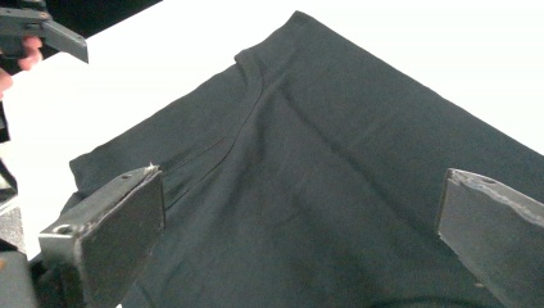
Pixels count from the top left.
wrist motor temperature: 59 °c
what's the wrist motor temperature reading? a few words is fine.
59 °c
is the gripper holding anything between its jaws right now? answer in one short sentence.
no, the jaws are wide apart and not gripping anything.
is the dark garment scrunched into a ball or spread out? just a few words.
spread out, slightly wrinkled
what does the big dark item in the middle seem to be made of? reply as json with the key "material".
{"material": "fabric"}
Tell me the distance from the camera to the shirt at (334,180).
approximately 0.222 m
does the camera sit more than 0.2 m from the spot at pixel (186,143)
yes
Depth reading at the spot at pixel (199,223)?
approximately 0.223 m
